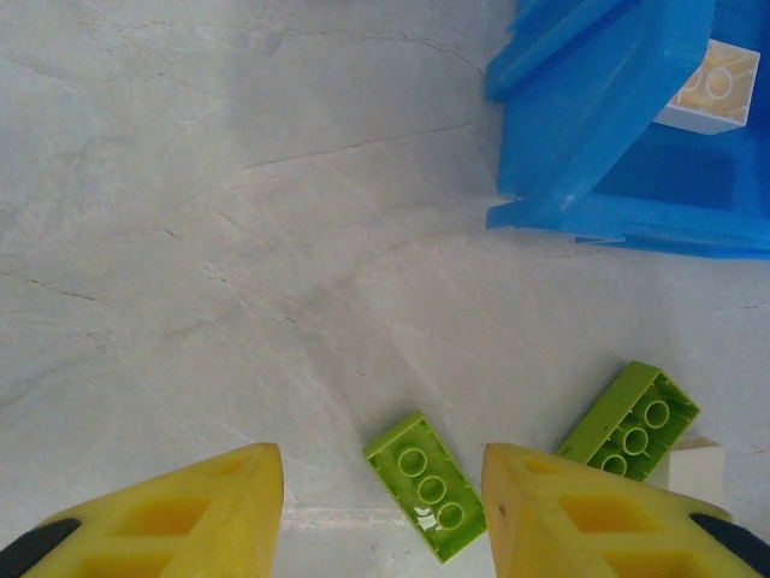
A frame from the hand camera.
Which side of the green lego at (426, 484), left or right from the camera's view, is nearer to the tan lego at (711, 84) for a hand to reach in?
A) left B) right
Answer: B
Sweeping your eyes across this photo in one direction, from which side, left or right, should you start so that the green lego at (426, 484) is seen before the tan lego at (711, 84)?
A) right B) left
Answer: B
